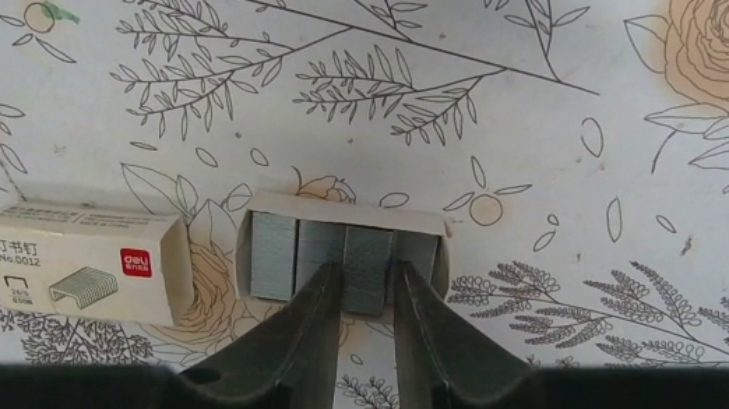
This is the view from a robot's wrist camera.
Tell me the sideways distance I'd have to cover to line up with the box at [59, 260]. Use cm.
Roughly 8.6 cm to the left.
